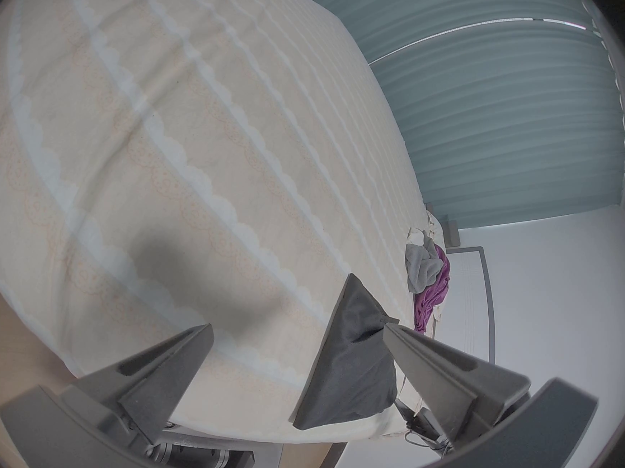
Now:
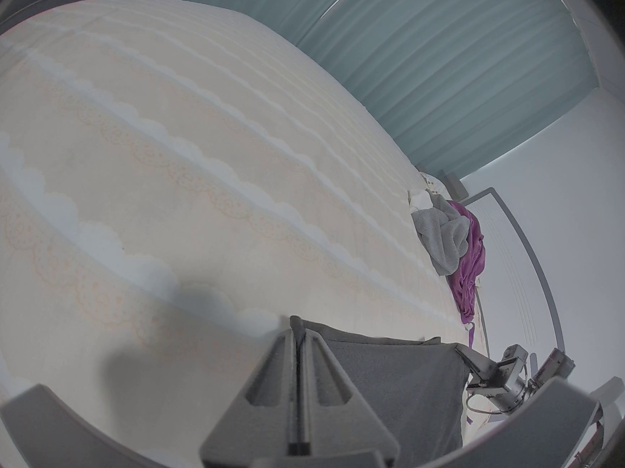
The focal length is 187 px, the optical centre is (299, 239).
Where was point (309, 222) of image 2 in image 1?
[364, 236]
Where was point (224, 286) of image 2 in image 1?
[342, 252]
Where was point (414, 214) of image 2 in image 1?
[407, 245]
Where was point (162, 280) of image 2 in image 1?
[331, 244]
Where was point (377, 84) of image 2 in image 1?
[422, 123]
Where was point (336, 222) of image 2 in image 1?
[371, 238]
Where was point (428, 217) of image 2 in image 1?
[416, 251]
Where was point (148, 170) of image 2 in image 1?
[328, 198]
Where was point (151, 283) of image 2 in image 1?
[328, 244]
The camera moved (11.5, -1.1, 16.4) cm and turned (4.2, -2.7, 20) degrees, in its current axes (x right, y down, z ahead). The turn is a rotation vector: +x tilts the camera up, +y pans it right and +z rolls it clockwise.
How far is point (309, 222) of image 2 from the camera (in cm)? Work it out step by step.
Same point in image 1: (364, 236)
Lens distortion: small
With the camera's turn undone = (364, 236) rotated by (-4.2, 2.7, -20) degrees = (371, 226)
Disparity in x = 371 - 309 = 62 px
Pixels from centre = 371 - 299 = 72 px
Depth = (focal length * move right - pixels from centre * move ahead) / disparity = (187 * 11.5 - 72 * 16.4) / 62 = (2150.5 - 1180.8) / 62 = 969.7 / 62 = 15.6 cm
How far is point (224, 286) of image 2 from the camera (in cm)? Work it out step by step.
Same point in image 1: (342, 252)
Lens distortion: small
With the camera's turn undone = (342, 252) rotated by (-4.2, 2.7, -20) degrees = (356, 248)
Disparity in x = 356 - 224 = 132 px
Pixels from centre = 356 - 299 = 57 px
Depth = (focal length * move right - pixels from centre * move ahead) / disparity = (187 * 11.5 - 57 * 16.4) / 132 = (2150.5 - 934.8) / 132 = 1215.7 / 132 = 9.2 cm
